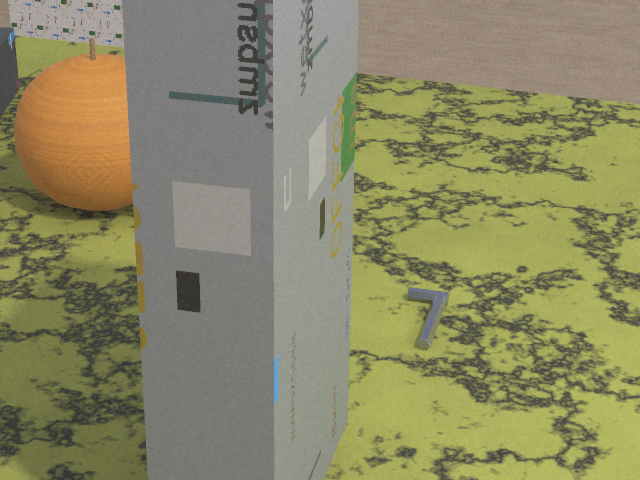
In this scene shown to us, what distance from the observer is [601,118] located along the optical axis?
755 mm

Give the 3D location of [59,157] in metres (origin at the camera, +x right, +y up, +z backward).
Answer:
(-0.118, 0.038, -0.589)

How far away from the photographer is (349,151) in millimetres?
413

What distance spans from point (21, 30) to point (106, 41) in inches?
7.83

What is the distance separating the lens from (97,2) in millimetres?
2686

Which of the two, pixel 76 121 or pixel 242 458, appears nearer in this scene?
pixel 242 458

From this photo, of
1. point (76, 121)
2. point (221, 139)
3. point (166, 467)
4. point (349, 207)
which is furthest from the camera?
point (76, 121)

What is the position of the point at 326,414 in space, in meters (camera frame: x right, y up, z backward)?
(0.002, -0.057, -0.425)

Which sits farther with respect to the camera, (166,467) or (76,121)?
(76,121)

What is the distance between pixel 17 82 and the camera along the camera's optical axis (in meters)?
0.780

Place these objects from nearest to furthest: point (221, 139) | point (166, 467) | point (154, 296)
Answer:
point (221, 139) < point (154, 296) < point (166, 467)

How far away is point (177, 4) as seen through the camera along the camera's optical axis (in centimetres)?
30.8

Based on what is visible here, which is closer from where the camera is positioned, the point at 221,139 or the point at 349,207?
the point at 221,139

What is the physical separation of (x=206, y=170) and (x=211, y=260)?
0.083ft

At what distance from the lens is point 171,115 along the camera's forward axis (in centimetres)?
32.1

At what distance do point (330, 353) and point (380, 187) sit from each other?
0.249 metres

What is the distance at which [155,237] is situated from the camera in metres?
0.337

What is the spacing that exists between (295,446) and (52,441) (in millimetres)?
112

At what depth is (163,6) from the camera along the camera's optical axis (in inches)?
12.16

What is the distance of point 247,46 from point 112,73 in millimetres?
301

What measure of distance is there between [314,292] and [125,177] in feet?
0.768

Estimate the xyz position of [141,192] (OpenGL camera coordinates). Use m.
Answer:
(-0.046, 0.012, -0.332)

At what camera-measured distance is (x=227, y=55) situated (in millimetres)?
310
